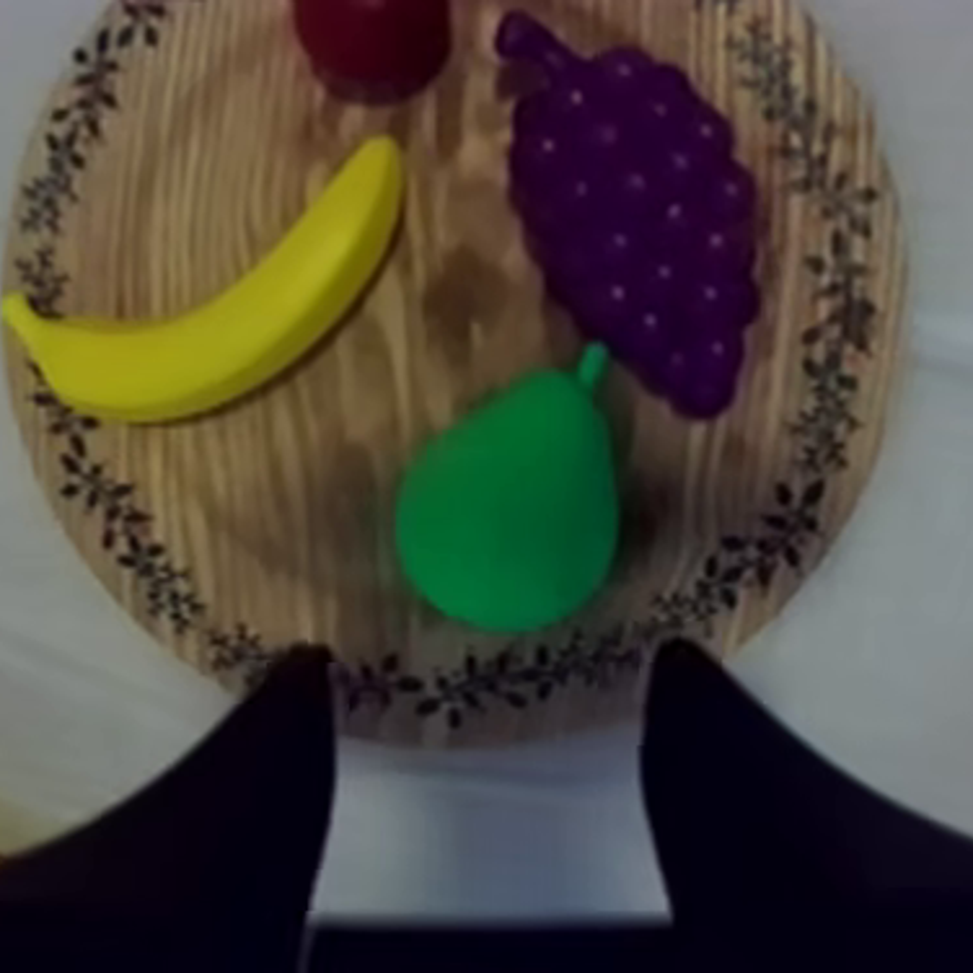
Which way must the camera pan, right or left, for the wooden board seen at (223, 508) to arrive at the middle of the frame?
Left

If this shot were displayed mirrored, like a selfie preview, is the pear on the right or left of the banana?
Left

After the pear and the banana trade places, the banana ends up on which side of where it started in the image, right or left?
Right

